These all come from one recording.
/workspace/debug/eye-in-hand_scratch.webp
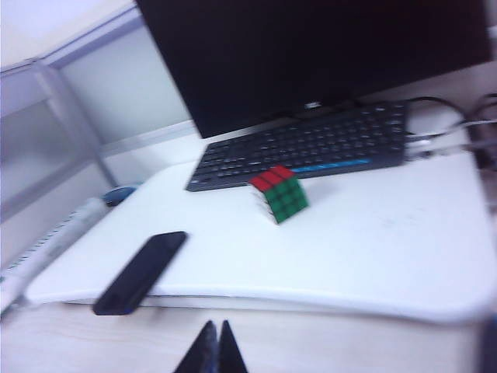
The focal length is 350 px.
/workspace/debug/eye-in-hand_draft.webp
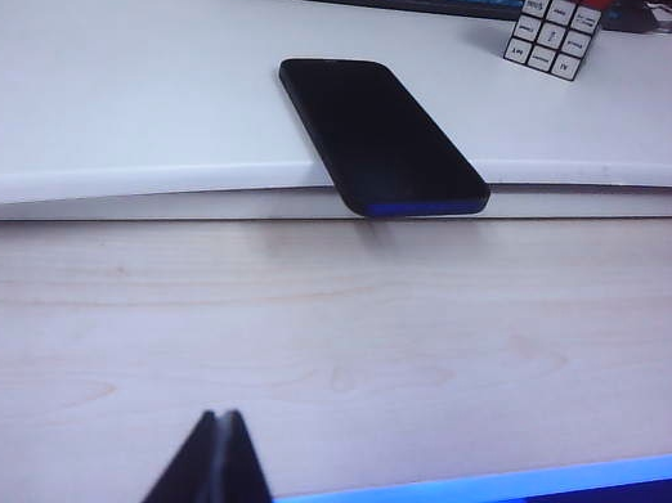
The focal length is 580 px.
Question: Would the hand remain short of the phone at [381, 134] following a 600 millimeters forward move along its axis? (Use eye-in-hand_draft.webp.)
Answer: No.

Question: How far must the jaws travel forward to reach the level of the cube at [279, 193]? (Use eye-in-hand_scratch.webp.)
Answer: Approximately 351 millimeters.

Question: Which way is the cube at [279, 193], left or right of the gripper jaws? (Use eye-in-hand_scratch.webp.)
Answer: Right.

